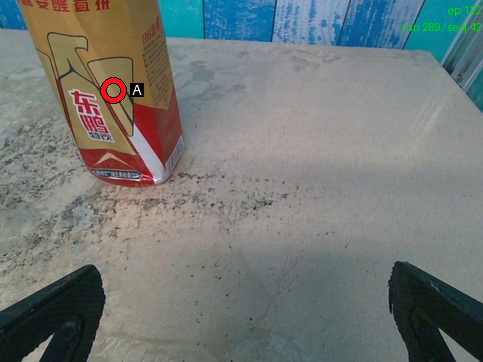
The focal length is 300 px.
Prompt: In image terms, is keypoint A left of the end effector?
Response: yes

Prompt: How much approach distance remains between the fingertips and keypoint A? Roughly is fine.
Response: 9 centimetres

